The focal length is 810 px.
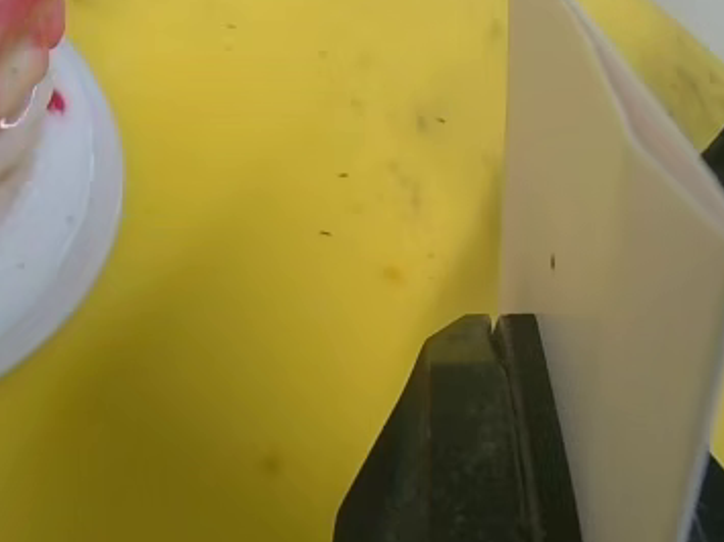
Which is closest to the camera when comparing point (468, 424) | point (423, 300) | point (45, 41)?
point (468, 424)

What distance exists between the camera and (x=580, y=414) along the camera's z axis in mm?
61

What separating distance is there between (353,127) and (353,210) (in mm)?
31

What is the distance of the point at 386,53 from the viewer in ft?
0.84

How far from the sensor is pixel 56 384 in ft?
0.50

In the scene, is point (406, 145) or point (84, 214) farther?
point (406, 145)

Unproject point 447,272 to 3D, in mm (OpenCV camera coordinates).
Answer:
(23, 0, 213)

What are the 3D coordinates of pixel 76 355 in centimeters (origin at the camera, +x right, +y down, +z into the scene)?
(-5.3, 1.6, 15.8)

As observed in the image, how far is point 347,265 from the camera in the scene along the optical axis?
0.654 feet

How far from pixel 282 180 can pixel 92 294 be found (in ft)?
0.19

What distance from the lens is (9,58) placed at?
12.4 centimetres

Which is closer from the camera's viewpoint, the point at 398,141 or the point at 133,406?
the point at 133,406

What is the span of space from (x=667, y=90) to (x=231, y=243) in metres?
0.22

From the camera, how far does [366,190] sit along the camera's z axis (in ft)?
0.71

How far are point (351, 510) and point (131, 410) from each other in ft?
0.33

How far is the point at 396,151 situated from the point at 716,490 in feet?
0.58

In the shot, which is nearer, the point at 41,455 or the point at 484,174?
the point at 41,455

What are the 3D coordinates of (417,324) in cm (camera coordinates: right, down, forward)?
(1.4, 1.3, 19.8)

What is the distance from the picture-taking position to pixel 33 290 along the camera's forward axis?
0.14m

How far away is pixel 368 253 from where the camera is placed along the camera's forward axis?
0.669 feet

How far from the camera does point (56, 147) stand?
16.2 cm

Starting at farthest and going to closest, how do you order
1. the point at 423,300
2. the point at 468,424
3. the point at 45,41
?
the point at 423,300 → the point at 45,41 → the point at 468,424

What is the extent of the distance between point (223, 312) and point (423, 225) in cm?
6.6
